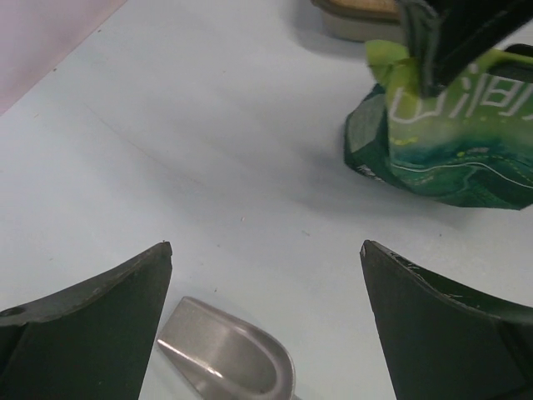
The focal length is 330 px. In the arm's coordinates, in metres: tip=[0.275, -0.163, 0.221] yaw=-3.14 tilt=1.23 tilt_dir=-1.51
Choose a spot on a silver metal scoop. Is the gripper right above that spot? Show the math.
Silver metal scoop: at (228, 358)
Going straight down, the gripper lands at: (297, 284)
Offset right in the picture ≈ -0.071 m
Offset up in the picture ≈ -0.073 m
Picture right, in the arm's axes = (cos(yaw), sin(yaw)) = (cos(-3.14), sin(-3.14)) = (-1.000, -0.002)
Picture up, in the arm's axes = (-sin(yaw), cos(yaw)) = (0.002, -1.000)
Move = offset right × picture right + offset up × picture up = -0.071 × (-1.000, -0.002) + (-0.073) × (0.002, -1.000) = (0.071, 0.073) m
New position = tip + move = (0.275, -0.163) + (0.071, 0.073) = (0.346, -0.090) m
Length of the move = √(0.071² + 0.073²) = 0.102 m
Lined up (within 0.02 m)? 0.102 ≥ 0.02, so no
